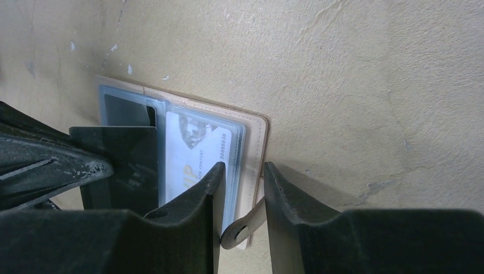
Query: what sideways move puts the gripper in line with the credit card at (197, 140) (cm)? Number only. Positive means right.
Result: -3.3
Query: distance from fingertips to the card holder at (246, 125) (cm)? Number only.
Result: 2.6
Query: How far forward is the credit card at (197, 140), measured from the fingertips along where the gripper points (cm)? Number only.
Result: 2.6
